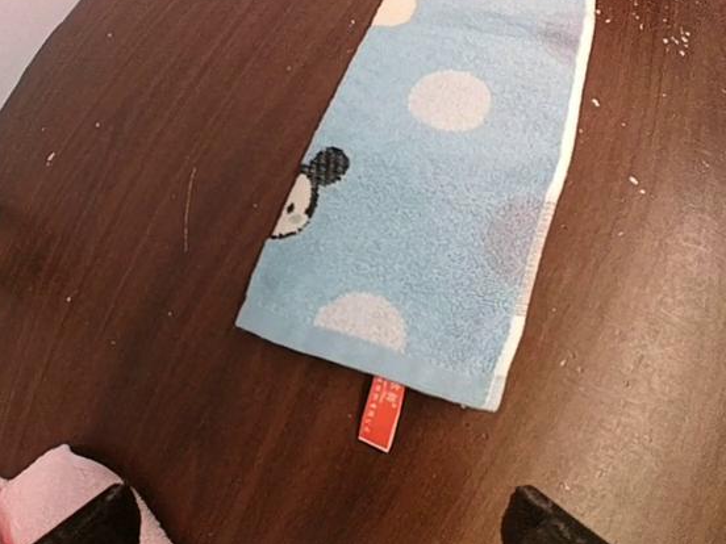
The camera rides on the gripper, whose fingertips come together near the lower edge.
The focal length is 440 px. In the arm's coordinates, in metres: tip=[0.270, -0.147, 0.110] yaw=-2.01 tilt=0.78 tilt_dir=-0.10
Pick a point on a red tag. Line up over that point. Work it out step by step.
Red tag: at (382, 410)
Where the gripper would land: (390, 473)
Gap right in the picture ~ -0.001 m
Gap up in the picture ~ 0.028 m
Picture right, in the arm's axes = (cos(yaw), sin(yaw)) = (cos(-2.01), sin(-2.01)) = (-0.425, -0.905)
Picture up, in the arm's axes = (-sin(yaw), cos(yaw)) = (0.905, -0.425)
Move = gap right * picture right + gap up * picture up = -0.001 * (-0.425, -0.905) + 0.028 * (0.905, -0.425) = (0.026, -0.011) m
Target = tip + move = (0.270, -0.147) + (0.026, -0.011) = (0.296, -0.158) m
Length of the move = sqrt(0.026**2 + (-0.011)**2) = 0.028 m
Lined up before the move (within 0.02 m)? 0.028 >= 0.02, so no
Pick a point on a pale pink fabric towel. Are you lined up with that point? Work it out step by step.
Pale pink fabric towel: at (11, 513)
Where the gripper would land: (390, 473)
Gap right in the picture ~ -0.233 m
Gap up in the picture ~ -0.053 m
Picture right, in the arm's axes = (cos(yaw), sin(yaw)) = (cos(-2.01), sin(-2.01)) = (-0.425, -0.905)
Picture up, in the arm's axes = (-sin(yaw), cos(yaw)) = (0.905, -0.425)
Move = gap right * picture right + gap up * picture up = -0.233 * (-0.425, -0.905) + (-0.053) * (0.905, -0.425) = (0.051, 0.233) m
Target = tip + move = (0.270, -0.147) + (0.051, 0.233) = (0.321, 0.086) m
Length of the move = sqrt(0.051**2 + 0.233**2) = 0.239 m
Lined up (within 0.02 m)? 0.239 >= 0.02, so no
